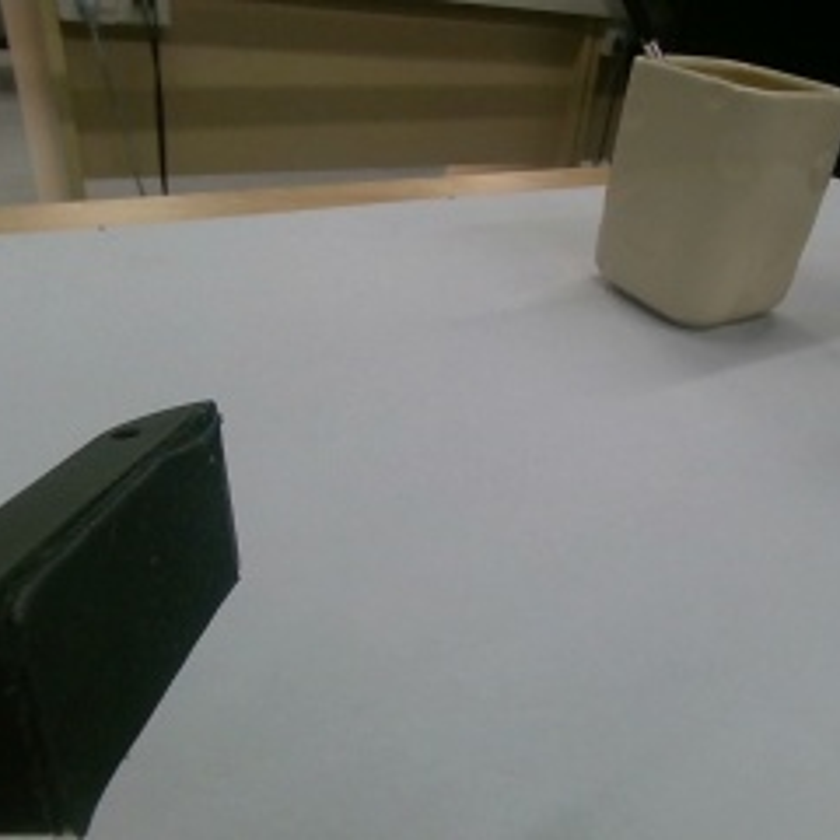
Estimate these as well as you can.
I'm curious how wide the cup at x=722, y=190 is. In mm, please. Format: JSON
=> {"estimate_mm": 98}
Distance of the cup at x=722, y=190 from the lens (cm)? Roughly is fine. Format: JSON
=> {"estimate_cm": 32}
